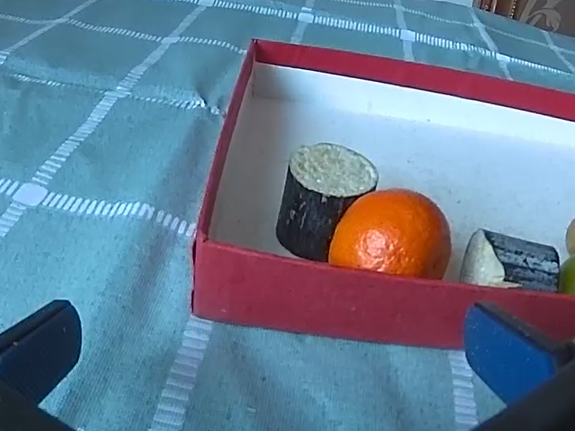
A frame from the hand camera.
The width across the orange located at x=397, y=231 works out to 0.04 metres.
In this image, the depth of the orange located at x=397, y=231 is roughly 0.17 metres.
